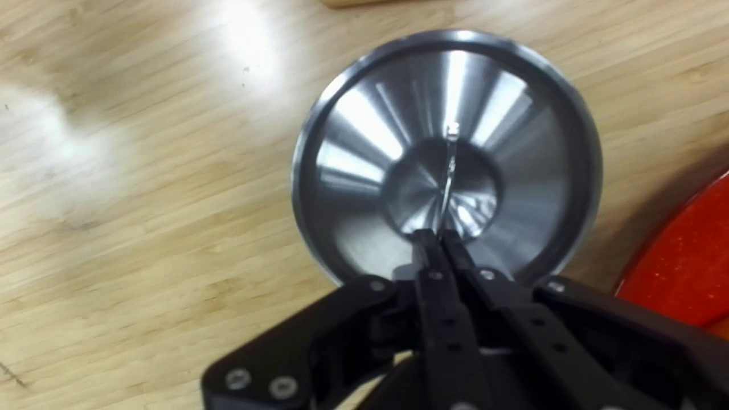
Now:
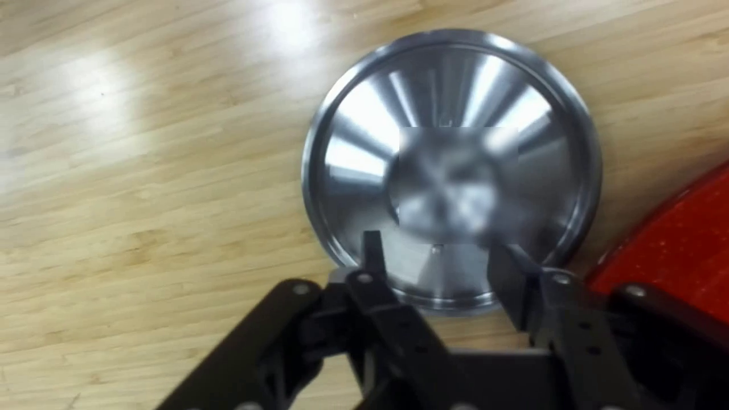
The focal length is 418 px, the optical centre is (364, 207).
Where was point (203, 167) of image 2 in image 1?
[274, 219]
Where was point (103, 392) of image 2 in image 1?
out of view
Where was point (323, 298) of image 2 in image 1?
on the gripper
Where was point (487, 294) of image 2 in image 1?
hidden
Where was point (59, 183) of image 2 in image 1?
[135, 248]
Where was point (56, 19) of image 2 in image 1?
[128, 104]
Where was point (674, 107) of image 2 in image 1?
[674, 127]
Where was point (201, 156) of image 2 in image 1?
[272, 210]
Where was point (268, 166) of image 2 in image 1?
hidden
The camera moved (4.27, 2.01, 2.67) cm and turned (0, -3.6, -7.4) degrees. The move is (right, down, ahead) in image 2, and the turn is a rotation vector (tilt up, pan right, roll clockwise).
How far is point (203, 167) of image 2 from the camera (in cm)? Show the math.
Match in image 1: (274, 219)
Lens distortion: small
Corrected for the turn = (274, 219) rotated by (0, 3.6, 7.4) degrees = (300, 209)
Parallax in x = 300 - 203 = 97 px
Pixels from centre = 300 - 364 = -64 px
Depth = (focal length × move right - pixels from centre × move ahead) / parallax = (418 × 4.27 - (-64) × 2.67) / 97 = (1784.86 - (-170.88)) / 97 = 1955.74 / 97 = 20.2 cm
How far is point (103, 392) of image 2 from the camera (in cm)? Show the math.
Match in image 1: out of view, so can't triangulate
Depth ≈ 26.3 cm
